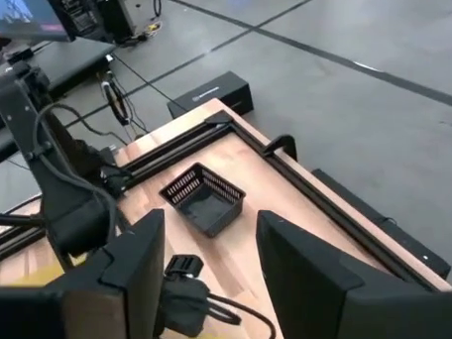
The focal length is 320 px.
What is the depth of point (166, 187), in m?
0.686
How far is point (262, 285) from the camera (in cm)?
52.2
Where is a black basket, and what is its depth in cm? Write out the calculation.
Position in the image: (203, 196)
Edge pixels: (186, 218), (220, 177)
Size in pixels = √((220 − 186)² + (218 − 177)²) = 53 px
Actual size ≈ 11.4 cm
Depth = focal length × actual size / size in pixels = 320 × 11.4 / 53 = 68.8 cm
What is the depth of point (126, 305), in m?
0.062
